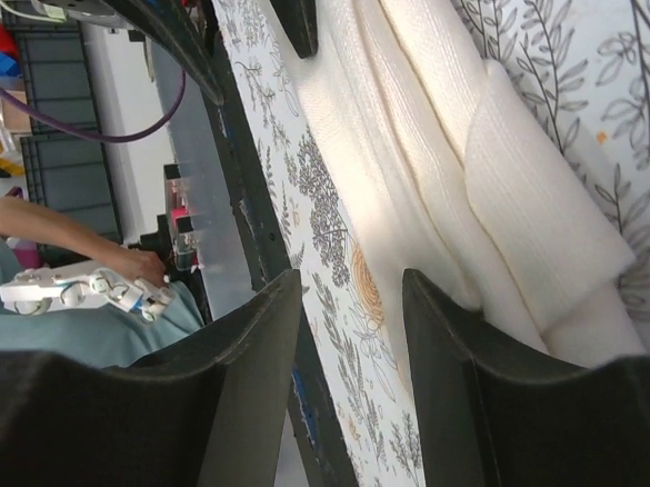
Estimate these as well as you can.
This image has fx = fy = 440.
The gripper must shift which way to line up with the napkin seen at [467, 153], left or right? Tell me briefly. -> Going by the photo, right.
